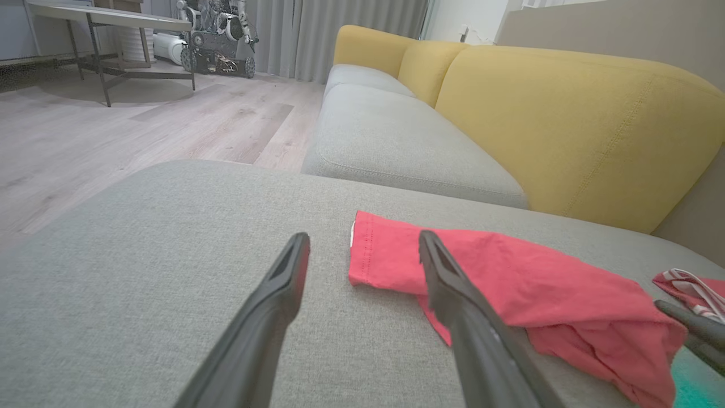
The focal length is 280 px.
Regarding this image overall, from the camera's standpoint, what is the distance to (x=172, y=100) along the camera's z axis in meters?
1.77

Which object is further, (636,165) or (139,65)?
(139,65)

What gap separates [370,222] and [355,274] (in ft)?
0.19

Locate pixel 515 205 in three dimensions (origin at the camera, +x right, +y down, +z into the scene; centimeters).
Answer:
(37.3, -2.5, 67.2)

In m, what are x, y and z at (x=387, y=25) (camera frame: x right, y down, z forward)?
(0.291, -2.235, 3.199)

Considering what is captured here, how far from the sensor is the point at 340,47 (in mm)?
2619

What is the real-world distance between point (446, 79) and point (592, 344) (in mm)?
1517

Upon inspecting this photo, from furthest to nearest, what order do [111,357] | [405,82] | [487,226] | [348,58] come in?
[348,58]
[405,82]
[487,226]
[111,357]

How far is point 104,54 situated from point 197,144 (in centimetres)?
209.2

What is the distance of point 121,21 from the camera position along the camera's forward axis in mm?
1389

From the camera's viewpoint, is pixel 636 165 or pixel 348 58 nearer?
pixel 636 165

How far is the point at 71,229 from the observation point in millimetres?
256

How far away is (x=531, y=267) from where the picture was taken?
0.22 m

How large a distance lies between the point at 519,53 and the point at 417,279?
1.06 m

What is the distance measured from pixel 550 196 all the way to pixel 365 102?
2.293 ft

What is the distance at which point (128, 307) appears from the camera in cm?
19.6

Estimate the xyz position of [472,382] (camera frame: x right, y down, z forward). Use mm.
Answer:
(26, 39, 64)

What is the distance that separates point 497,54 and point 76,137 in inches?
69.73

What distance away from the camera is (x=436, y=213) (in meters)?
0.40

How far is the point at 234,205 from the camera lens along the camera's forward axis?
323 mm

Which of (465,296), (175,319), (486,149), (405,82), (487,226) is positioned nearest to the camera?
(465,296)

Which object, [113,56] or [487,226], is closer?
[487,226]

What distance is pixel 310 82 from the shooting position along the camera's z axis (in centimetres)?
343.2
